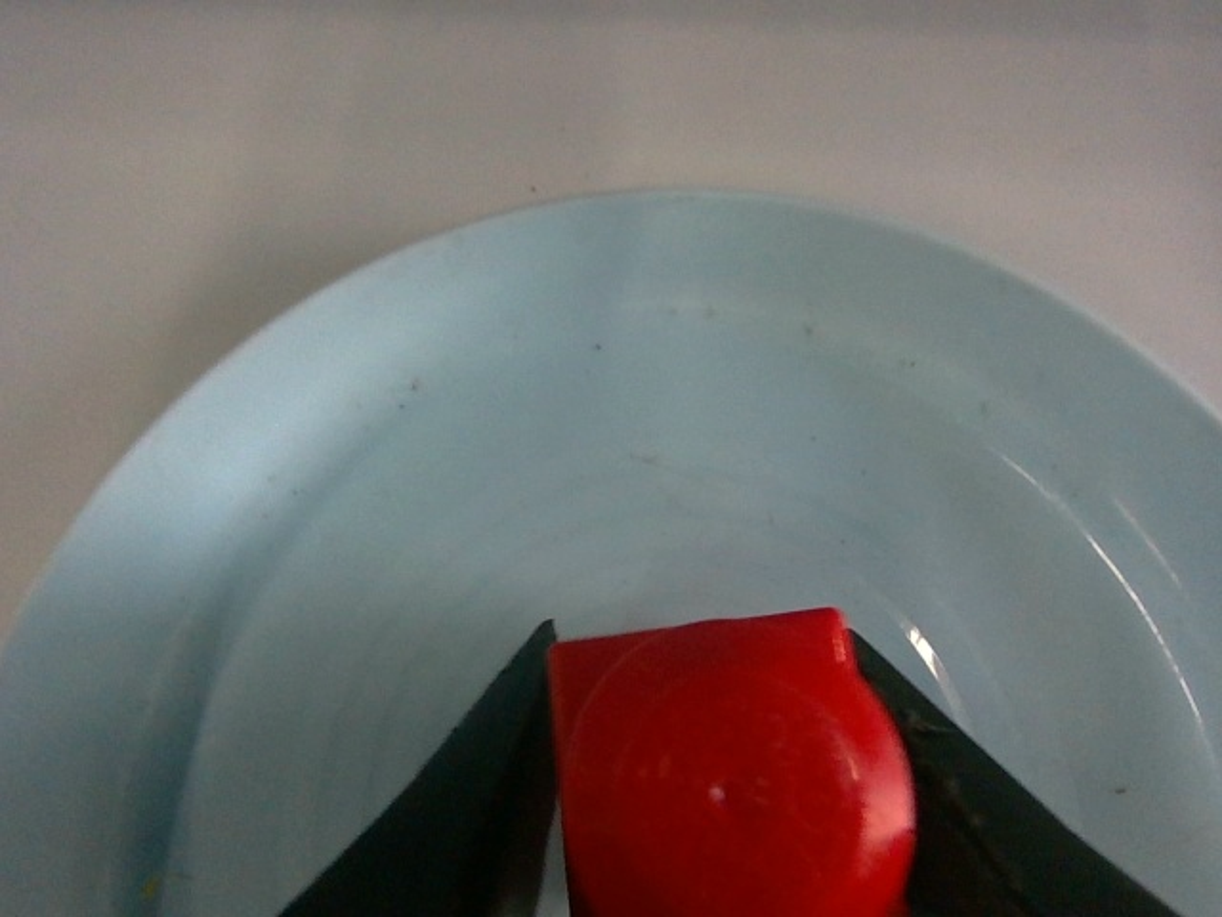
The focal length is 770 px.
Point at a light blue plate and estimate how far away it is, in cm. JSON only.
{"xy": [638, 409], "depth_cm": 12.4}
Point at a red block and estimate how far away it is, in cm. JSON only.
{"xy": [736, 778], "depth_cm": 6.4}
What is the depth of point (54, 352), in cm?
13.7
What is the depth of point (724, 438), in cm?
12.2
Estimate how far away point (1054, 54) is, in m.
0.156
